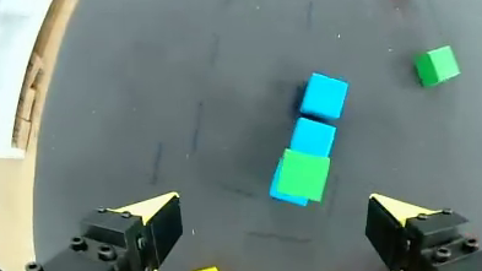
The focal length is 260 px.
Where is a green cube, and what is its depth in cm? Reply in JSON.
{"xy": [303, 171], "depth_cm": 16.4}
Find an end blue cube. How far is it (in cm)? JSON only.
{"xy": [325, 92], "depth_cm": 20.1}
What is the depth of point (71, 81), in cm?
23.2
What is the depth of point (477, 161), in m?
0.219
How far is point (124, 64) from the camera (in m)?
0.236
